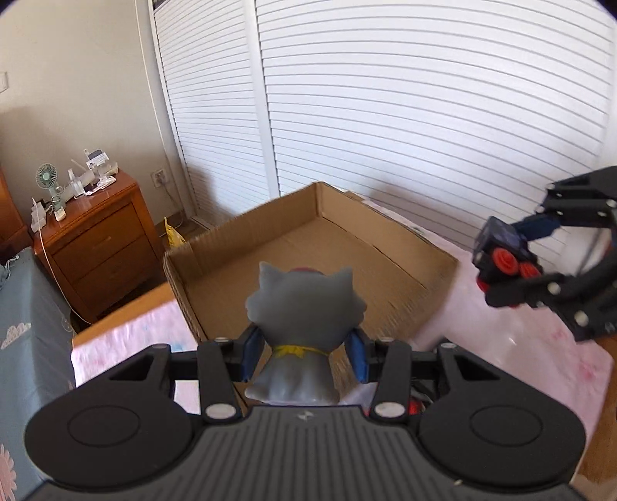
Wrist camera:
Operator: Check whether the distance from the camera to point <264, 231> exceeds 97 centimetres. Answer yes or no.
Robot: No
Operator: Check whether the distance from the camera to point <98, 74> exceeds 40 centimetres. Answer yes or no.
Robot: Yes
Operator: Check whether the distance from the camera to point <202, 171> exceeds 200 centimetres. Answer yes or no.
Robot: No
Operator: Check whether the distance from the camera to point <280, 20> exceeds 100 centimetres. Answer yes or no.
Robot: No
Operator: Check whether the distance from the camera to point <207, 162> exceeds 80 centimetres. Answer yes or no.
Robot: Yes
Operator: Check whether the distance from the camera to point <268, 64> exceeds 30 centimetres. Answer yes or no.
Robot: Yes
